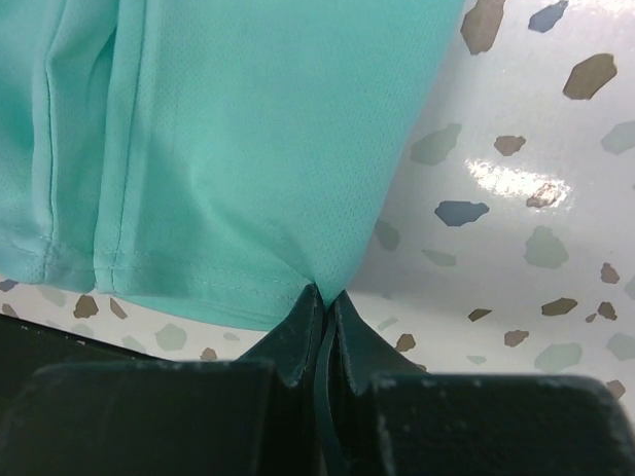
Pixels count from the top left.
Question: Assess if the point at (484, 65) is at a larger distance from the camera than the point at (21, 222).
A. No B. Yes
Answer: A

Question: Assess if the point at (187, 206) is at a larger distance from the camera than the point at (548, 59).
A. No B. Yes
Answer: B

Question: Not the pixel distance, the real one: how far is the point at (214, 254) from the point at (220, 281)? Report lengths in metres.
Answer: 0.011 metres.

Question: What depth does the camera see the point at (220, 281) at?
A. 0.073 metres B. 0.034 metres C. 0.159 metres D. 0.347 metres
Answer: C

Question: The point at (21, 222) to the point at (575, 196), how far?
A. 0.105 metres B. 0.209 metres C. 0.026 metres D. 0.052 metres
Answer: B

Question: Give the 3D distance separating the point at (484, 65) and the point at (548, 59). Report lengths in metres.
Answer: 0.020 metres.

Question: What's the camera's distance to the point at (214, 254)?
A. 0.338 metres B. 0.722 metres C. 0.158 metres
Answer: C

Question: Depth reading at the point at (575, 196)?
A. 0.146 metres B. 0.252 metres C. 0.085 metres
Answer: A

